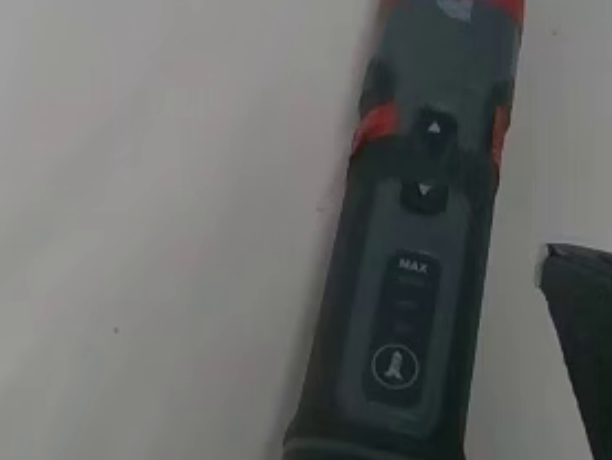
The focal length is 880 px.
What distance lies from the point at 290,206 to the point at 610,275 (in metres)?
0.12

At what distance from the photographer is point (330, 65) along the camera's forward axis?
0.766 ft

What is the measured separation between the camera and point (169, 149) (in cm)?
22.1

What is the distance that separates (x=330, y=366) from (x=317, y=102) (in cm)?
8.3

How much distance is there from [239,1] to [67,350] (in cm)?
11.0

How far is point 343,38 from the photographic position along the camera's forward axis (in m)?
0.24

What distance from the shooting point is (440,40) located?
7.89 inches

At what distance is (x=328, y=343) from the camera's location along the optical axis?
0.568ft

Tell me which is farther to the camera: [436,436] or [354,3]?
[354,3]

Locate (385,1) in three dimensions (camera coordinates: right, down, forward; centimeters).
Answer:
(1.9, -5.6, 21.6)

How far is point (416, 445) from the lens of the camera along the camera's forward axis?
0.535 ft

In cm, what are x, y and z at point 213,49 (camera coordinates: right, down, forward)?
(-2.6, -4.9, 23.5)

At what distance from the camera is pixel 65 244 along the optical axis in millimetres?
207

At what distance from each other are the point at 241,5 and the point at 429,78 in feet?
0.23

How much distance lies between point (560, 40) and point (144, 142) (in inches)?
4.40

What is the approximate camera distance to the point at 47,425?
0.18m

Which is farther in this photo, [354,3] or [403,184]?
[354,3]

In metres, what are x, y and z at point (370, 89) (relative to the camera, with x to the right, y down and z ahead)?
(0.014, -0.032, 0.202)

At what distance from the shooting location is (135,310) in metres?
0.20

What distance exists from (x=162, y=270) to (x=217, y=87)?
0.180 feet

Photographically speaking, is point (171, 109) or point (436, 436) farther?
point (171, 109)
